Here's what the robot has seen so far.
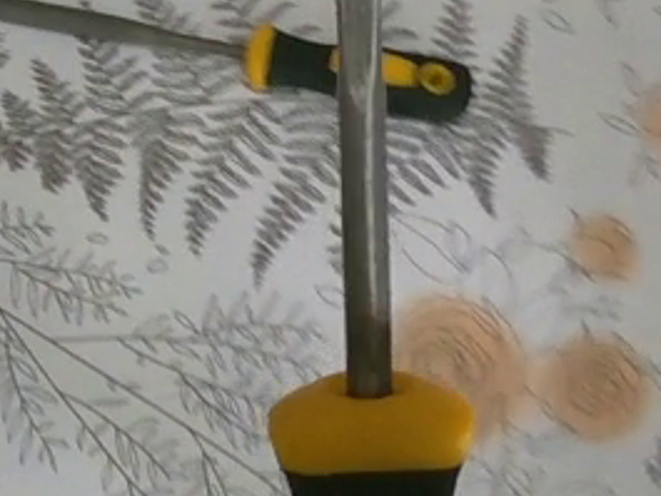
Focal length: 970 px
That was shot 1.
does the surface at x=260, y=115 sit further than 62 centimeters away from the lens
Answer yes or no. No.
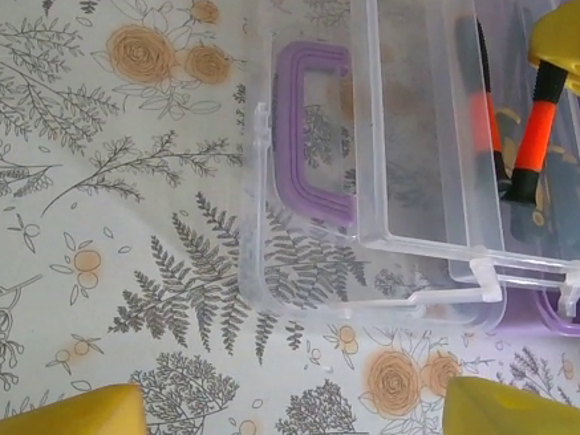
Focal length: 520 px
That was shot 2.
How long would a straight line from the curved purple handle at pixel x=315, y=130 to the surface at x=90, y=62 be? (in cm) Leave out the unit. 14.5
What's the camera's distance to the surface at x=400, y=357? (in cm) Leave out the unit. 32.6
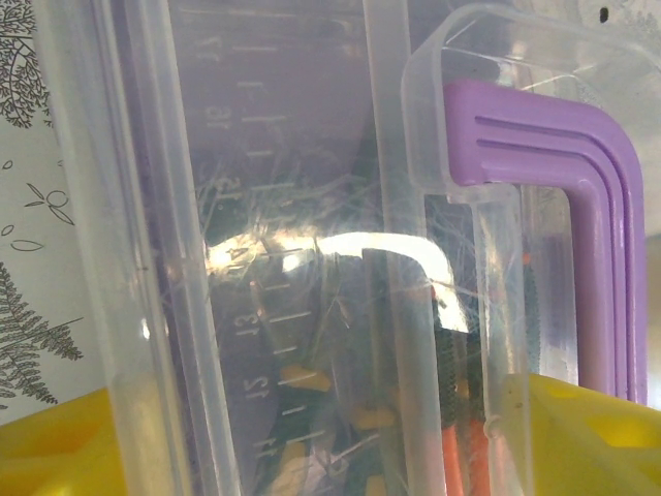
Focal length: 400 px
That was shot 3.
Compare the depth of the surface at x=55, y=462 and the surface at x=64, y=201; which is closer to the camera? surface at x=55, y=462
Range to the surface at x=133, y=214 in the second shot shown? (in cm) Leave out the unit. 27.9
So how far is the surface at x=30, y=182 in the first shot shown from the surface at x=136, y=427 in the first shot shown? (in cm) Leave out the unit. 6.9
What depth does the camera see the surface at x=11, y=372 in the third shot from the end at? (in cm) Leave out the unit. 24.4
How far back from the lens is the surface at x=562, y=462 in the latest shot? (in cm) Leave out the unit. 6.9
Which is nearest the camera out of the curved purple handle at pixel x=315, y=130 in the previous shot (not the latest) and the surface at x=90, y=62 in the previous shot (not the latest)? surface at x=90, y=62 in the previous shot (not the latest)
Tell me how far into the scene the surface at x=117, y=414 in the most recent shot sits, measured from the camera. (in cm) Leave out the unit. 7.4
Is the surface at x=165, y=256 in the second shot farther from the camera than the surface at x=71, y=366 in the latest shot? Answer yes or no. Yes.
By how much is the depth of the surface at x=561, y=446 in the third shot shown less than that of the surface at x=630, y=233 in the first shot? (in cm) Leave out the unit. 20.3
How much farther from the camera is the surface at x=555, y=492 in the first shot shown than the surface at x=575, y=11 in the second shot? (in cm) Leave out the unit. 3.7
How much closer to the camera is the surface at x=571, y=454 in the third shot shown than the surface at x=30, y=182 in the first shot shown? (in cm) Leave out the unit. 19.0
